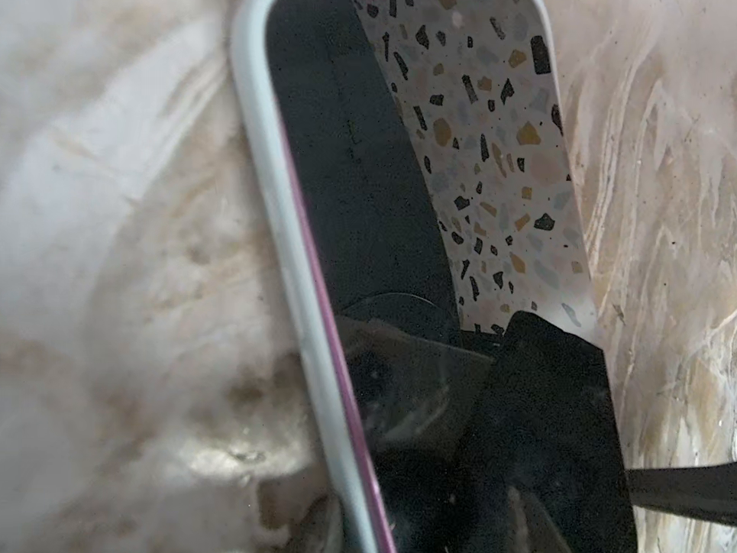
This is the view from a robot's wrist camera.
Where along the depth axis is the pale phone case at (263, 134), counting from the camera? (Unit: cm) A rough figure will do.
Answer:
about 8 cm
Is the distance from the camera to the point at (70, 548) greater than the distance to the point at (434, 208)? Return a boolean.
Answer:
false
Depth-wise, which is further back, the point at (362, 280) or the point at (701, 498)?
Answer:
the point at (701, 498)
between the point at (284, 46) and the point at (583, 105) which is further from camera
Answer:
the point at (583, 105)
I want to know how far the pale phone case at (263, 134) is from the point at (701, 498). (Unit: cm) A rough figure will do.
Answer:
about 13 cm
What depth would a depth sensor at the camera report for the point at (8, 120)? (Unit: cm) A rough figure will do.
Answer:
about 7 cm
